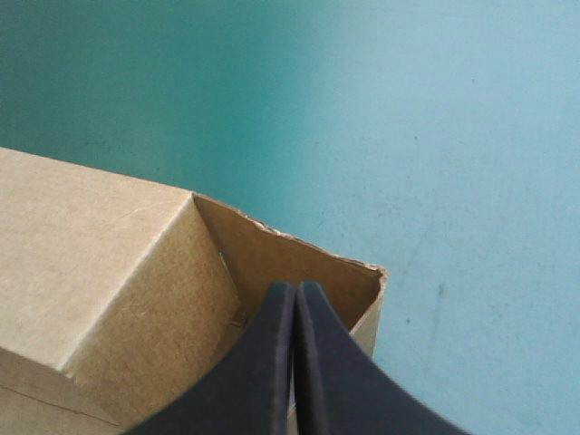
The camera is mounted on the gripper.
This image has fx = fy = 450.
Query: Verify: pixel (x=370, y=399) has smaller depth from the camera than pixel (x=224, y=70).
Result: yes
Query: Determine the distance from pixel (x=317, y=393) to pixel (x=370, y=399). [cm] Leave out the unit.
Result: 0.8
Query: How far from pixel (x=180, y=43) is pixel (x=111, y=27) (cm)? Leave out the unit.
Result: 9.9
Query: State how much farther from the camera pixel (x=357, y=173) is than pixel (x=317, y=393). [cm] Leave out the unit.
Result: 35.1
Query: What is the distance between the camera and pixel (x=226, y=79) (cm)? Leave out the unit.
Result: 49.3
